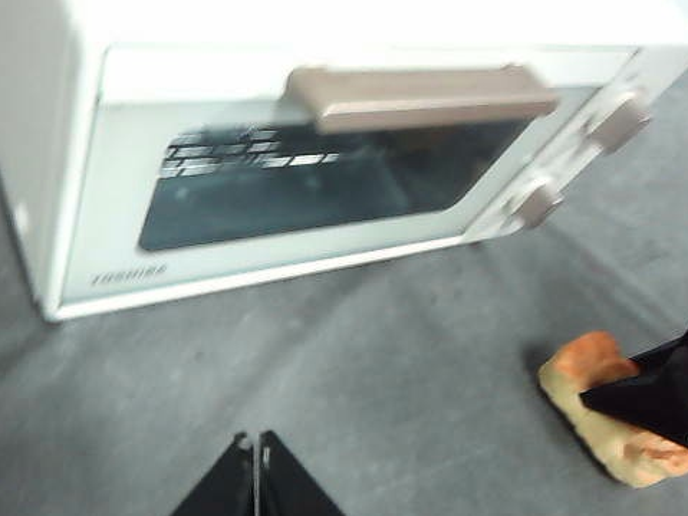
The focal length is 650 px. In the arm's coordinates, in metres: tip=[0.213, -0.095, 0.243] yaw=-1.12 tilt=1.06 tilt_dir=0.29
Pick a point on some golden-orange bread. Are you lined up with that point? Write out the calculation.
Golden-orange bread: at (635, 453)
Spot straight below the gripper: below the picture
Offset right in the picture: about 0.298 m
Offset up in the picture: about 0.126 m
Picture right, in the arm's axes = (cos(yaw), sin(yaw)) = (cos(-1.12), sin(-1.12)) = (0.436, -0.900)
Picture up, in the arm's axes = (-sin(yaw), cos(yaw)) = (0.900, 0.436)
Move = offset right * picture right + offset up * picture up = 0.298 * (0.436, -0.900) + 0.126 * (0.900, 0.436) = (0.243, -0.213) m
New position = tip + move = (0.213, -0.095) + (0.243, -0.213) = (0.456, -0.308) m
Length of the move = sqrt(0.243^2 + (-0.213)^2) = 0.323 m
Lined up (within 0.02 m)? 0.323 >= 0.02, so no
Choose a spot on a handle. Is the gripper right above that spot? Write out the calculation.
Handle: at (348, 101)
Spot straight below the gripper: below the picture
Offset right in the picture: about 0.039 m
Offset up in the picture: about 0.157 m
Picture right, in the arm's axes = (cos(yaw), sin(yaw)) = (cos(-1.12), sin(-1.12)) = (0.436, -0.900)
Picture up, in the arm's axes = (-sin(yaw), cos(yaw)) = (0.900, 0.436)
Move = offset right * picture right + offset up * picture up = 0.039 * (0.436, -0.900) + 0.157 * (0.900, 0.436) = (0.158, 0.033) m
New position = tip + move = (0.213, -0.095) + (0.158, 0.033) = (0.371, -0.062) m
Length of the move = sqrt(0.158^2 + 0.033^2) = 0.161 m
Lined up (within 0.02 m)? 0.161 >= 0.02, so no
